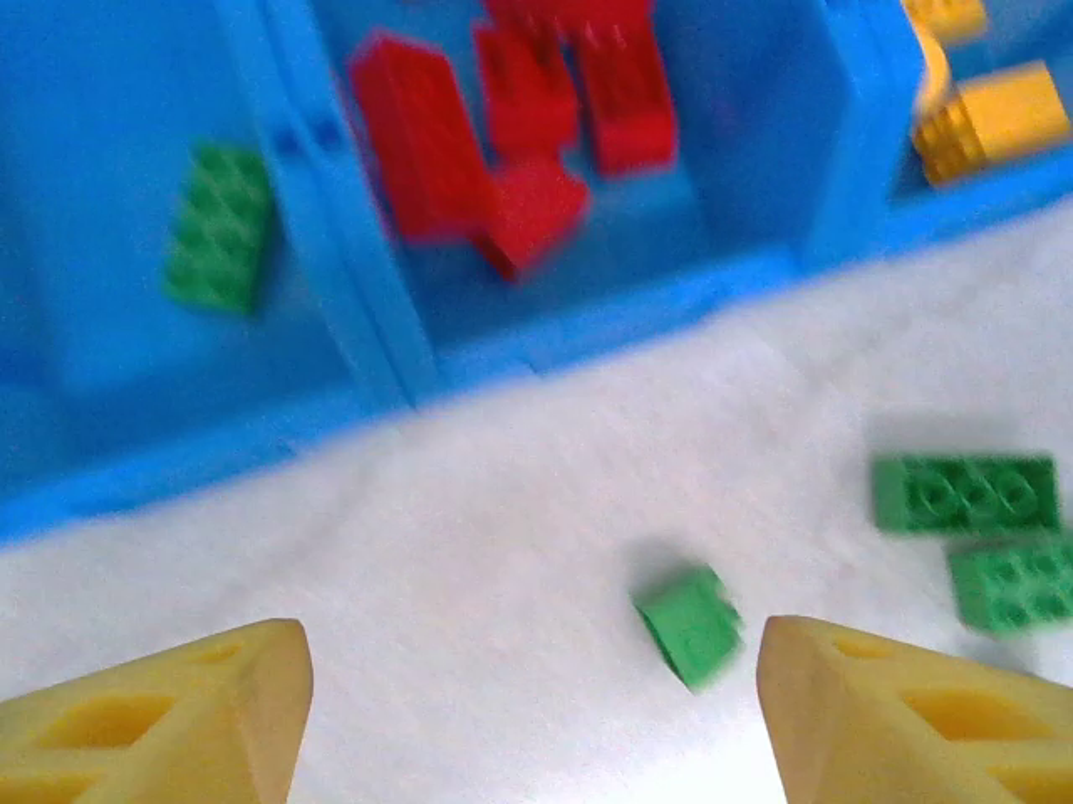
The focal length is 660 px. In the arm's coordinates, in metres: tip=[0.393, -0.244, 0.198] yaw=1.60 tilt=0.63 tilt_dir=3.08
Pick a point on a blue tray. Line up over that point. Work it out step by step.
Blue tray: pixel (554, 335)
Where the gripper would land: (504, 566)
Error right in the image ≈ 0.016 m
Error up in the image ≈ 0.079 m
Image right, in the arm's axes = (cos(yaw), sin(yaw)) = (cos(1.60), sin(1.60)) = (-0.029, 1.000)
Image up, in the arm's axes = (-sin(yaw), cos(yaw)) = (-1.000, -0.029)
Move = error right · image right + error up · image up = 0.016 · (-0.029, 1.000) + 0.079 · (-1.000, -0.029) = (-0.079, 0.014) m
Goal = tip + move = (0.393, -0.244) + (-0.079, 0.014) = (0.314, -0.230) m
Distance to move = √((-0.079)² + 0.014²) = 0.080 m
Lined up already (within 0.02 m)? 0.080 ≥ 0.02, so no
